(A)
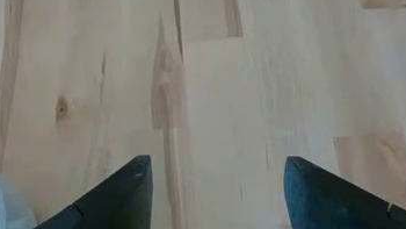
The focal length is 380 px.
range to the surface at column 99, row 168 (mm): 231
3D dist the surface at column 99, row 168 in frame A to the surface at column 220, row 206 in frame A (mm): 78
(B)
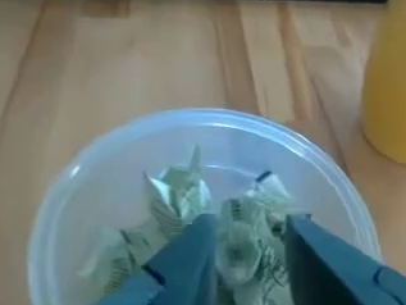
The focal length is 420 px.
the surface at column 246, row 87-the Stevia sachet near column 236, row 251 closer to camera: Stevia sachet near column 236, row 251
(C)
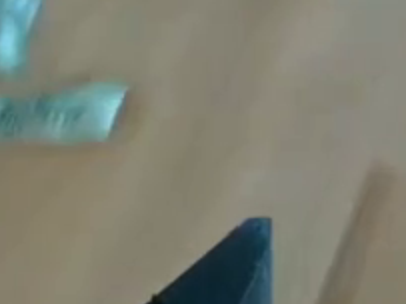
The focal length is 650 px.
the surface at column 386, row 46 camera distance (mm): 269
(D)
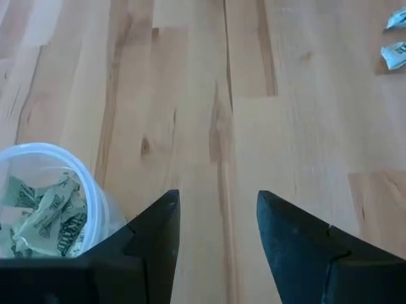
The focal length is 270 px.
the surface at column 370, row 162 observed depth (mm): 223
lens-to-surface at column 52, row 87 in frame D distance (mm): 304
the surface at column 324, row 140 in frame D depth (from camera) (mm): 236
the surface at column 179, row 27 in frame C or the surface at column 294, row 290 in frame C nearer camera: surface at column 294, row 290 in frame C
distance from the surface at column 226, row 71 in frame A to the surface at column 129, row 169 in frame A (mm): 168
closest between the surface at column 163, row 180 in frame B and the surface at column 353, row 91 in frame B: surface at column 163, row 180 in frame B
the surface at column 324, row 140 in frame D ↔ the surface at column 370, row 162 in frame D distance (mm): 38
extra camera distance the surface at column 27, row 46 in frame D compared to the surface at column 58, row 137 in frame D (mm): 62
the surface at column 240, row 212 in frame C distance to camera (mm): 242
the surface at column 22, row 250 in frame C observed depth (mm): 241
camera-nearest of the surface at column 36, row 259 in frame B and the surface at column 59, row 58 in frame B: surface at column 36, row 259 in frame B
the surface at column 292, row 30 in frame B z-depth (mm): 350
